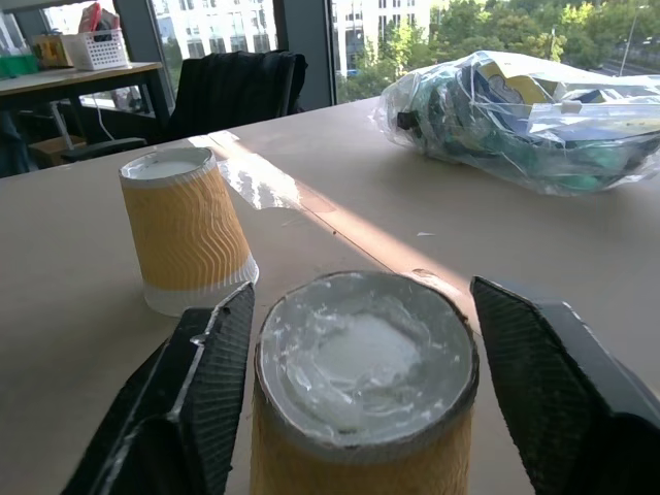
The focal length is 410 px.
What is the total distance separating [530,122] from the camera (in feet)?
1.081

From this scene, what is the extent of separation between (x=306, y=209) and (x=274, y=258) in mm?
80

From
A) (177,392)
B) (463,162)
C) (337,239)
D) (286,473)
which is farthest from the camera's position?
(463,162)

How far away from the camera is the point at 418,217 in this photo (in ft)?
1.073

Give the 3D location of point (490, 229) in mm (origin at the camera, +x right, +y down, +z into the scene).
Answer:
(122, -13, 300)

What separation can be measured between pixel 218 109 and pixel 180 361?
1020 mm

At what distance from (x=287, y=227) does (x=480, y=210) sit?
0.155 m

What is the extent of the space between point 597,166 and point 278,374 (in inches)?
13.51

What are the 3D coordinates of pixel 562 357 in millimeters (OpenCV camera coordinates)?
(38, 18, 65)

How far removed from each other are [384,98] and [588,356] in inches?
16.64

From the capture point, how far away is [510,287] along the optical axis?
0.087 metres

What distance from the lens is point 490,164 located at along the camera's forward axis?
380 mm

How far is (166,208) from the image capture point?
21.7 cm

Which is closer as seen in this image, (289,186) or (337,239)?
(337,239)

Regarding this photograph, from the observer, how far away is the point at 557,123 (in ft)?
1.031

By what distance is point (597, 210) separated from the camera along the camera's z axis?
0.310m

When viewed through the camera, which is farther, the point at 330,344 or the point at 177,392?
the point at 330,344

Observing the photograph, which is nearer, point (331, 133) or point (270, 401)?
point (270, 401)

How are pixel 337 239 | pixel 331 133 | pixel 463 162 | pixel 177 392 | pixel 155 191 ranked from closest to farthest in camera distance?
pixel 177 392, pixel 155 191, pixel 337 239, pixel 463 162, pixel 331 133

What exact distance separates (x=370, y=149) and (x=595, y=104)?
0.240 meters

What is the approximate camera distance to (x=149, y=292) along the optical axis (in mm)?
249

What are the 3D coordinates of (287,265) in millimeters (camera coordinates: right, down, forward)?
(-25, 13, 283)

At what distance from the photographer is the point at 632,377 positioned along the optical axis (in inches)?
2.38
